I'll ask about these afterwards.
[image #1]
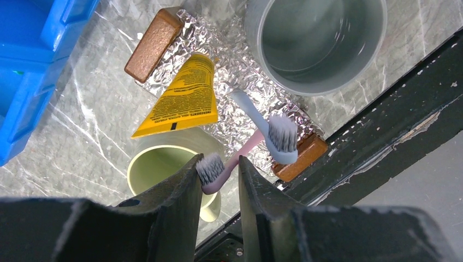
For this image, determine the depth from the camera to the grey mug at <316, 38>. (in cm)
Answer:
23.9
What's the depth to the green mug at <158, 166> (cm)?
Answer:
29.2
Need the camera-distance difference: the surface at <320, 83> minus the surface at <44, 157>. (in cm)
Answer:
-13.0
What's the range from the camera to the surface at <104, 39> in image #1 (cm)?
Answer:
25.0
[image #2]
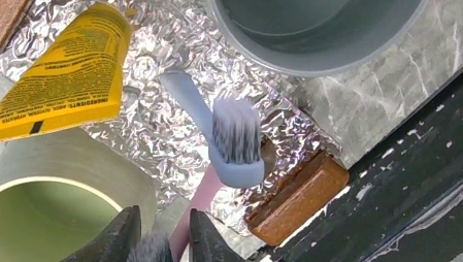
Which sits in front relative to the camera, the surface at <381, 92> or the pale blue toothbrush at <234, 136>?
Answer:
pale blue toothbrush at <234, 136>
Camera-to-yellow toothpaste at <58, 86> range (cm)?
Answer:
13.8
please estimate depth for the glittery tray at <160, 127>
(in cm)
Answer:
22.1
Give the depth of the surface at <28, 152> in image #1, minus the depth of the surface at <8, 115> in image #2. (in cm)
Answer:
20.0
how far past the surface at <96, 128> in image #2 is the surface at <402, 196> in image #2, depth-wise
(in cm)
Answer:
11.9
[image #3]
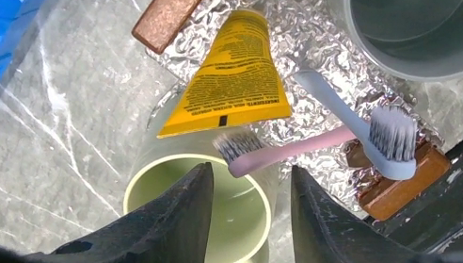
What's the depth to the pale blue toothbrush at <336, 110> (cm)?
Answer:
16.6
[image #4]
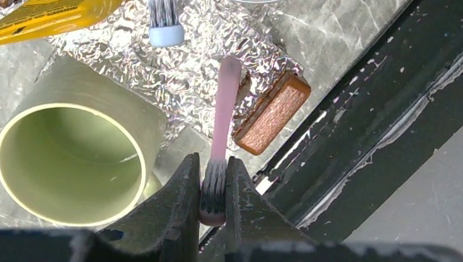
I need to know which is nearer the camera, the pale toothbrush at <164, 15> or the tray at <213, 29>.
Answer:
pale toothbrush
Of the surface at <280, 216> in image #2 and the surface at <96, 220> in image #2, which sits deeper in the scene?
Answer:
surface at <96, 220> in image #2
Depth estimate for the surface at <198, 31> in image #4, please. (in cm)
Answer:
22.7
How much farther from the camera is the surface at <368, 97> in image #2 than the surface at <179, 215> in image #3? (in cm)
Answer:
20.2
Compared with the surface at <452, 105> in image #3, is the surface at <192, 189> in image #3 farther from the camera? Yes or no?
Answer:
no
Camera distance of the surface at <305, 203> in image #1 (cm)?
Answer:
36.6
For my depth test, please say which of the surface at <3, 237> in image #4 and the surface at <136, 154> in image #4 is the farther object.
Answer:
surface at <136, 154> in image #4
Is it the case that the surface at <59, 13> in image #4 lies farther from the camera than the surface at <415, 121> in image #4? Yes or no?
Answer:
no
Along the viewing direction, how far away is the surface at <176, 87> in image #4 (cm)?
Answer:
24.2
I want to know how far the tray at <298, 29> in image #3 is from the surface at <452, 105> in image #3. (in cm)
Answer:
13.1
